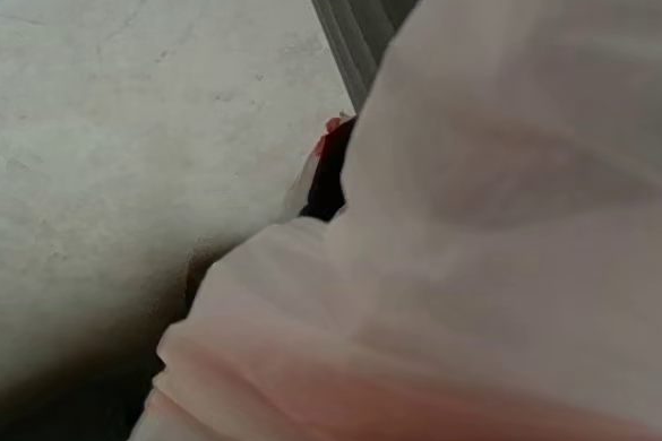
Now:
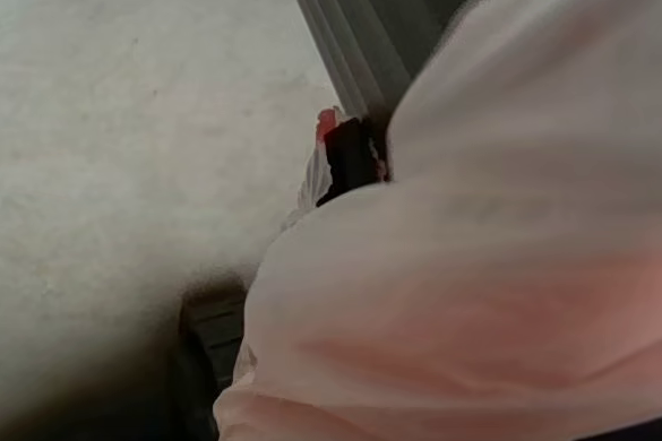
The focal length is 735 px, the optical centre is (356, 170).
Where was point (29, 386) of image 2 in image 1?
[36, 349]
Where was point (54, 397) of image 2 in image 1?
[61, 360]
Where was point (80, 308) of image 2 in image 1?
[87, 272]
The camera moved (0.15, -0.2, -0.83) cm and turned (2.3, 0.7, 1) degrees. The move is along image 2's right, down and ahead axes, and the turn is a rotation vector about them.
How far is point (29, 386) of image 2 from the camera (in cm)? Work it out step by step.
Match in image 1: (36, 349)
Lens distortion: small
Corrected for the turn = (36, 349) rotated by (-2.3, -0.7, -1) degrees = (25, 387)
Parallax in x = 25 - 29 = -4 px, too small to triangulate
Depth ≈ 49.9 cm
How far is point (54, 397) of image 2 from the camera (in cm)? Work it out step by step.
Match in image 1: (61, 360)
Lens distortion: small
Corrected for the turn = (61, 360) rotated by (-2.3, -0.7, -1) degrees = (51, 398)
Parallax in x = 51 - 54 = -3 px, too small to triangulate
Depth ≈ 51.7 cm
